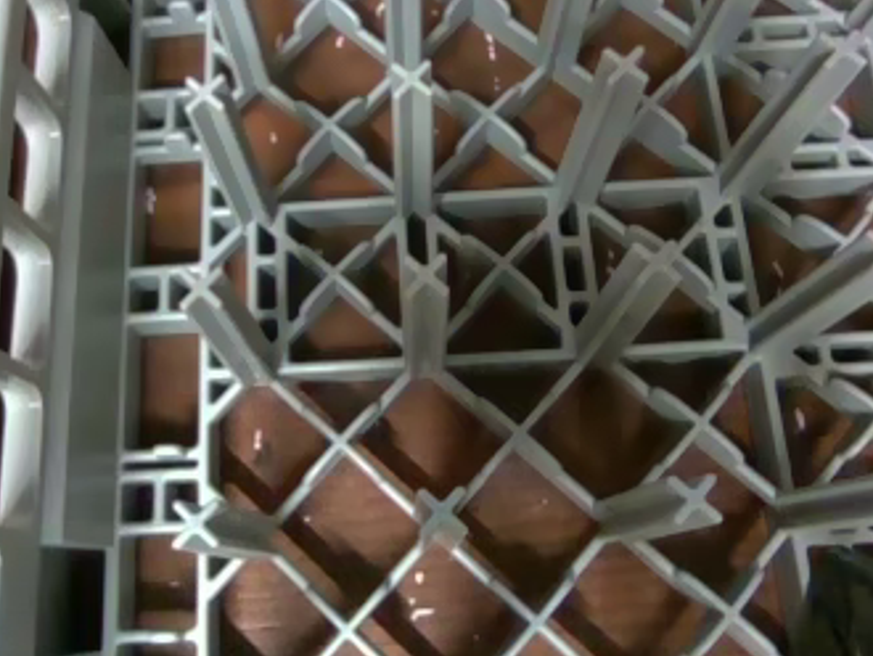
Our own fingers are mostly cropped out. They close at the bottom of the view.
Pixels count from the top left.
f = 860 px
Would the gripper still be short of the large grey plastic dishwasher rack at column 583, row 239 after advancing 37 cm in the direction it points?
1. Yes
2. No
2
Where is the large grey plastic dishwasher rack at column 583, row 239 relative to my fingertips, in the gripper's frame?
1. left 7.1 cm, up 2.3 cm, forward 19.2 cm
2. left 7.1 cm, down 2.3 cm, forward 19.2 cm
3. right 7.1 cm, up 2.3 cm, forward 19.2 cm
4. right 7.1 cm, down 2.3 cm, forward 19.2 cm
4
